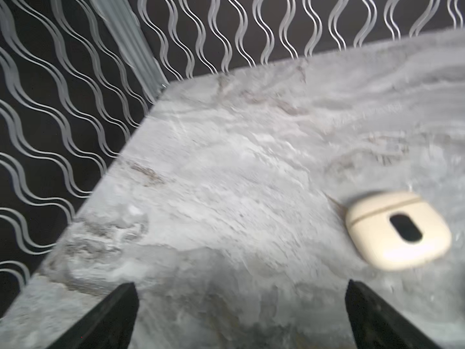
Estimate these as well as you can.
The cream case sits 5.2 in from the camera.
The real-world width of the cream case is close to 2.1 in.
